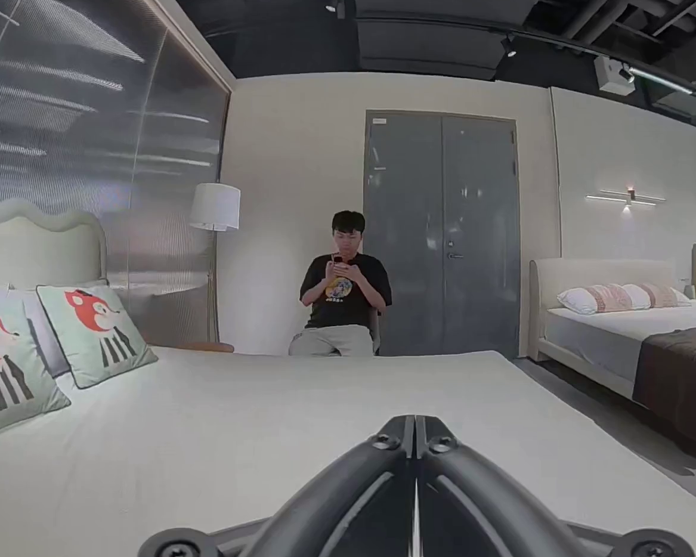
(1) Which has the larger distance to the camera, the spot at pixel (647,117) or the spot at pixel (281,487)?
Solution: the spot at pixel (647,117)
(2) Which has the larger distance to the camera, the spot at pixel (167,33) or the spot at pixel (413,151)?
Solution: the spot at pixel (413,151)
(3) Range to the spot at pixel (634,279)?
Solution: 2.46 m
